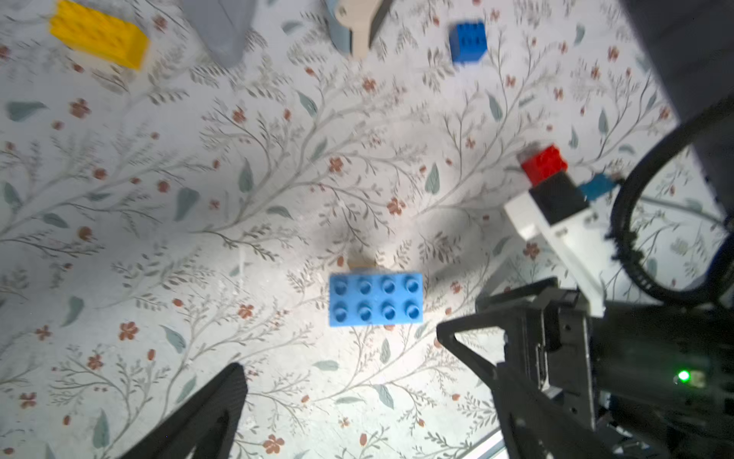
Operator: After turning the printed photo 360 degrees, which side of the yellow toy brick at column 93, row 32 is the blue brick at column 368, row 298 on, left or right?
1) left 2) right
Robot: 2
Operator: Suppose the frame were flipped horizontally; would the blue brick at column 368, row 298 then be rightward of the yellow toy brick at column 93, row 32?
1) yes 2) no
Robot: 2
